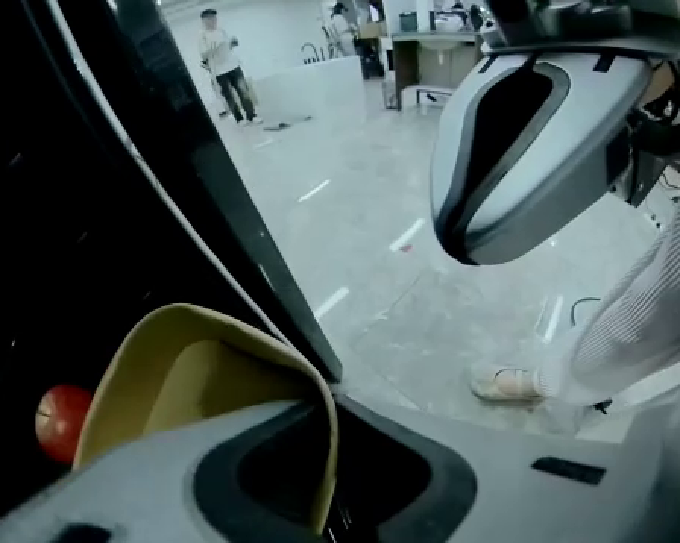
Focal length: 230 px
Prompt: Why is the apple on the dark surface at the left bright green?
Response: The apple isn't green; it is red.

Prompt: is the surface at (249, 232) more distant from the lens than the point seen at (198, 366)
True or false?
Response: True

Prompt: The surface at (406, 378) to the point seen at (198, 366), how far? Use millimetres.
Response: About 589mm

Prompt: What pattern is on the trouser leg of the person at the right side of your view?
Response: Thin stripes

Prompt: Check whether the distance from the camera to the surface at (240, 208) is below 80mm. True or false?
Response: False

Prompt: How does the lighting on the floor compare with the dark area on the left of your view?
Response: The floor is brightly lit with shiny reflections, while the area on the left is almost black.

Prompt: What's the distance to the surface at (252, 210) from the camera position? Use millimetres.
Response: About 193mm

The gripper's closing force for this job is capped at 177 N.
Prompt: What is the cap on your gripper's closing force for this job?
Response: 177 N

